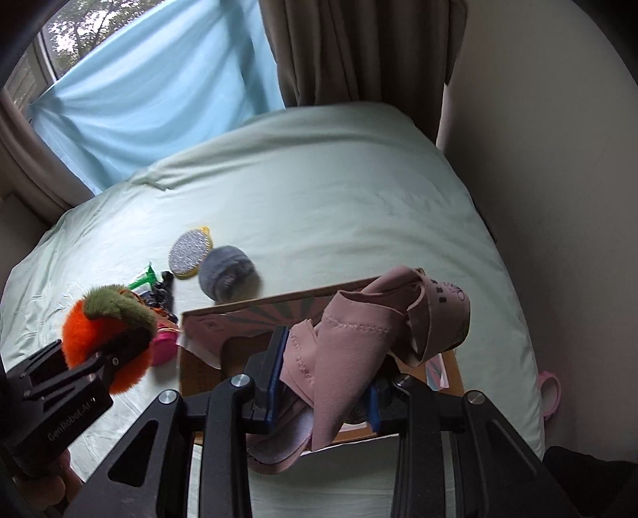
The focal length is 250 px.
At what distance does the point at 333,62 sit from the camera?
0.52m

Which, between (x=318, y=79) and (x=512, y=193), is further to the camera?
(x=318, y=79)

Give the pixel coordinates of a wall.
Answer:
[558, 160]

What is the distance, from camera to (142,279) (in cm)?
40.4

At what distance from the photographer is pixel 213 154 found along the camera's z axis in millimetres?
570

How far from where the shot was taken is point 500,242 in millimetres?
561

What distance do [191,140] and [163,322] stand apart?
2.813 feet

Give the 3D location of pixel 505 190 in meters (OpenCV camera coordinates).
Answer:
(0.496, -0.217, 0.490)

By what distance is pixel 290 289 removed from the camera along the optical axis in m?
0.39

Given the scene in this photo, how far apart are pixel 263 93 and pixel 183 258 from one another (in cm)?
72.4

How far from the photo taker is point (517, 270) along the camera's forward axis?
49.8cm

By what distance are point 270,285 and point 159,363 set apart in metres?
0.25

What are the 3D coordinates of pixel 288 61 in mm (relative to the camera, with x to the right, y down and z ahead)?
(-86, -582, 493)

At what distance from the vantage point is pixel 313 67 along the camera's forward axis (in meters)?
0.52

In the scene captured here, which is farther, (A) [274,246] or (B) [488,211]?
(B) [488,211]

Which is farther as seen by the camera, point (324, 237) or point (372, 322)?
point (324, 237)

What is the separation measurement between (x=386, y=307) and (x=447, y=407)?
0.140 ft

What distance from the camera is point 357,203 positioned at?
44.7 centimetres
